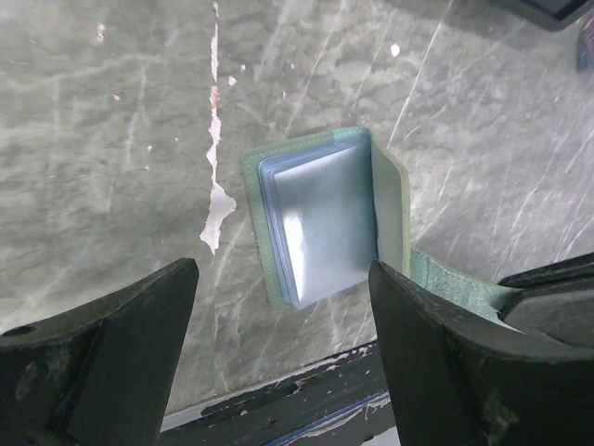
> Is pixel x=420, y=149 more distant from the camera than 10 centimeters? Write 1 for yes and 0 for no.
1
> From where the camera sits, does pixel x=102, y=424 lie nearer than pixel x=146, y=148? Write 1 for yes and 0 for no.
1
> What distance is pixel x=478, y=275 from the camera at? Tell me briefly.
About 37.0 centimeters from the camera.
> Which is the far one, pixel x=373, y=49 or pixel x=495, y=202? Tell me briefly.
Pixel x=495, y=202 lies farther out.
> Estimate the distance from the camera to pixel x=434, y=26. Tell me briefly.
Roughly 23.8 centimeters.
